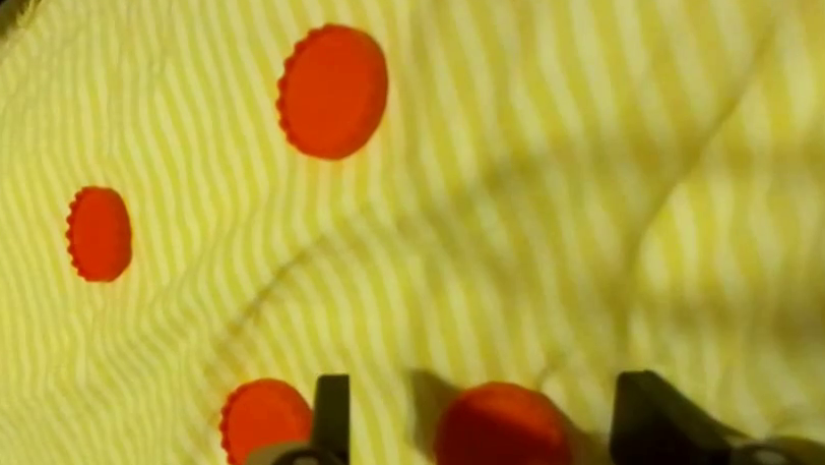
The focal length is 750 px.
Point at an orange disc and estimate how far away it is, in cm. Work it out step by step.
Position in the image: (334, 69)
Endpoints: (317, 157), (346, 27)
Span in the image = √((346 - 317)² + (157 - 27)²) = 133 px
Actual span ≈ 3.2 cm
Distance = focal length · actual span / span in the image = 750 · 3.2 / 133 = 18.0 cm
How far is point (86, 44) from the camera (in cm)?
25.7
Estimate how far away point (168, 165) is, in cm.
23.2
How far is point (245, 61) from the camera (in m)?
0.208
